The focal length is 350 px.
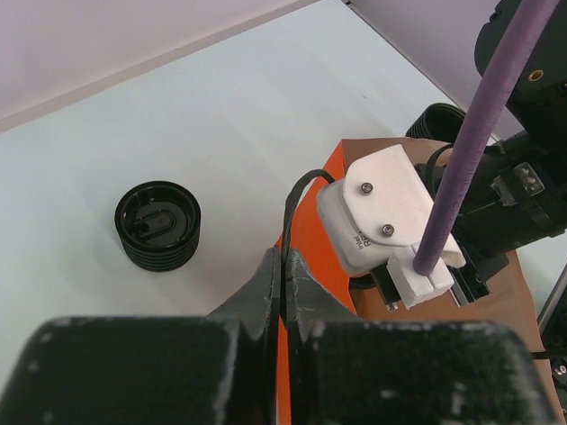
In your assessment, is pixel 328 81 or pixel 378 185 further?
pixel 328 81

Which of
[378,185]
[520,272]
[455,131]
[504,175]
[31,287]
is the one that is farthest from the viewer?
[455,131]

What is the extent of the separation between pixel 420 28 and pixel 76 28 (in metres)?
0.667

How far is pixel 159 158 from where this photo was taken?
1.641 feet

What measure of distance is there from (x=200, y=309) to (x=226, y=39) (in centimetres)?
47.9

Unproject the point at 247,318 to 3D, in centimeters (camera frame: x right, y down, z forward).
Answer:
(-0.8, 2.4, 7.9)

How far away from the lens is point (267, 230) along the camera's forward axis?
1.622 ft

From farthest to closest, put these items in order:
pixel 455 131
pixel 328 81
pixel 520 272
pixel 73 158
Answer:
pixel 328 81 → pixel 455 131 → pixel 73 158 → pixel 520 272

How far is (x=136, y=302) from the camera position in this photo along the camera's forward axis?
41.3 centimetres

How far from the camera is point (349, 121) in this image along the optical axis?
62.3 centimetres

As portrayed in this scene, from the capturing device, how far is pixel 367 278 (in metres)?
0.168

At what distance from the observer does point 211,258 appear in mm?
458

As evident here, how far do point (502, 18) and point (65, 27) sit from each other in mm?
505

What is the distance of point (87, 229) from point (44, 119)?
0.588 ft

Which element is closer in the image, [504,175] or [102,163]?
[504,175]

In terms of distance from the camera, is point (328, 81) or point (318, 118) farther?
point (328, 81)

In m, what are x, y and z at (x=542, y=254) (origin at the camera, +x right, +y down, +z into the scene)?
(0.456, 0.074, 0.608)

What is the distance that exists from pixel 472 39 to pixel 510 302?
24.31 inches

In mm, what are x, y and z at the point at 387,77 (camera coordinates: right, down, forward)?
(208, -269, 700)

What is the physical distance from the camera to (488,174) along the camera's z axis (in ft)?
0.613

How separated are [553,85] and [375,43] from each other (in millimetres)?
701

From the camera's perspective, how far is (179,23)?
1.879 feet

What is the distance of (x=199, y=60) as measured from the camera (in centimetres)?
59.7
